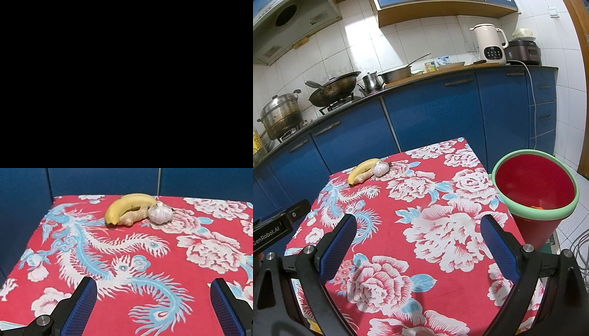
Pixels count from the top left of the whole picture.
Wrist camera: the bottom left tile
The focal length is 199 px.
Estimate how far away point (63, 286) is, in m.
0.281
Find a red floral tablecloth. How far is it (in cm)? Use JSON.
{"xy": [191, 259], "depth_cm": 35.3}
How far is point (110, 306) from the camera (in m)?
0.261
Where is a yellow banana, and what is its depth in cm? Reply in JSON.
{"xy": [127, 205], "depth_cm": 45.2}
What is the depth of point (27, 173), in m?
0.540
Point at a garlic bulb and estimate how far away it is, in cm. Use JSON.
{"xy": [159, 213], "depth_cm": 42.2}
